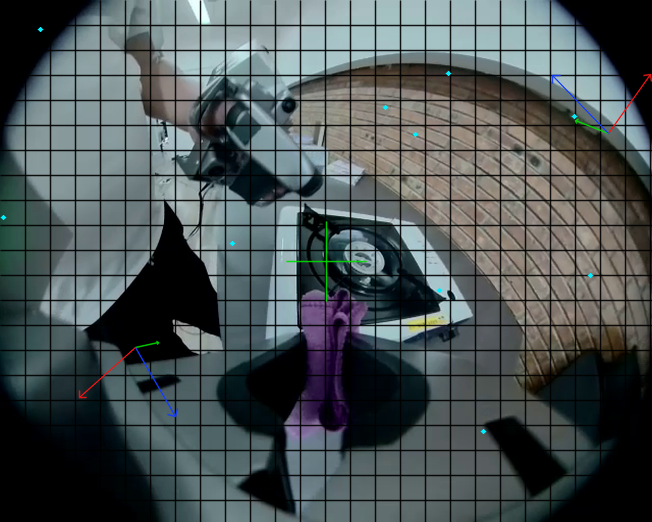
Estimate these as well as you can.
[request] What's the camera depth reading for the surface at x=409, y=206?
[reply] 67.1cm
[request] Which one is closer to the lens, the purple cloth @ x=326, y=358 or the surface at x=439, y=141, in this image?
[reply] the purple cloth @ x=326, y=358
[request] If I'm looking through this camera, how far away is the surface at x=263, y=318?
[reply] 22.4cm
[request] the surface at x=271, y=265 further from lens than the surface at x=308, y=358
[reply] yes
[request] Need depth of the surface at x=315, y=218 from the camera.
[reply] 27.1cm
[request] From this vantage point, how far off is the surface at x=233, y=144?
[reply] 12.8cm
